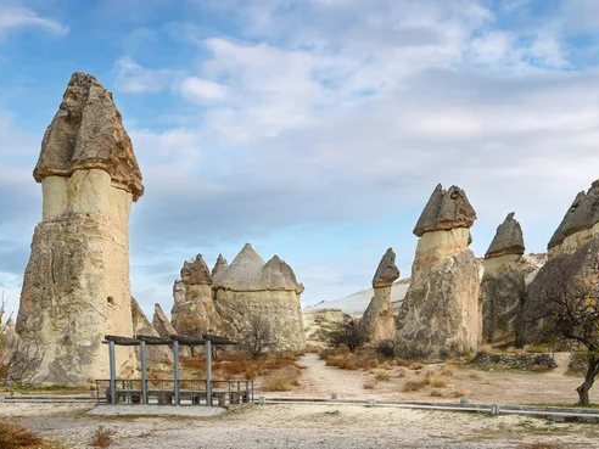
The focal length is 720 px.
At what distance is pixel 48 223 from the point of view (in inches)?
844

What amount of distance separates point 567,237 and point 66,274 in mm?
20535

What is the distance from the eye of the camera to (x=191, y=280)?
3792 centimetres

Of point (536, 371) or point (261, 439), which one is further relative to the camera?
point (536, 371)

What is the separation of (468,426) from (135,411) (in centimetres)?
726

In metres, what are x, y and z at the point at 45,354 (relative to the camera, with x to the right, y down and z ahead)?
(-7.03, 3.61, 20.04)

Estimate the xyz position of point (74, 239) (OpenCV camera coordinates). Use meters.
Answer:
(-6.49, 0.42, 20.87)

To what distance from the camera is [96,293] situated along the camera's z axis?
20603 millimetres

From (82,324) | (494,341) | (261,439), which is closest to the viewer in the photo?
(261,439)

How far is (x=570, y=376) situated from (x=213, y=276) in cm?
2467

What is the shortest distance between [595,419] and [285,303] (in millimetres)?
28541

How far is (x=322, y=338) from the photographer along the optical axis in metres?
52.1

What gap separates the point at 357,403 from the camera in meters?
15.3

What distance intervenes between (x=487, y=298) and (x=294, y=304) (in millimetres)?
11600

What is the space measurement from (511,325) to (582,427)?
815 inches

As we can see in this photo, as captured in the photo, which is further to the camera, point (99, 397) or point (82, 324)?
point (82, 324)

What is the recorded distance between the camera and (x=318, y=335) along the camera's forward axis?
53.8 meters

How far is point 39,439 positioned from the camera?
11.1 metres

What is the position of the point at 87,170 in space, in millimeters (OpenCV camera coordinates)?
(-6300, -1589, 21414)

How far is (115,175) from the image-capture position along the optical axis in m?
22.1

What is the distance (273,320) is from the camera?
3880cm

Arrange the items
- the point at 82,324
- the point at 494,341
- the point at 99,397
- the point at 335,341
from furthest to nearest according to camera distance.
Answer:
the point at 335,341 > the point at 494,341 > the point at 82,324 > the point at 99,397

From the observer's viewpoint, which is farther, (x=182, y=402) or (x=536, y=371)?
(x=536, y=371)
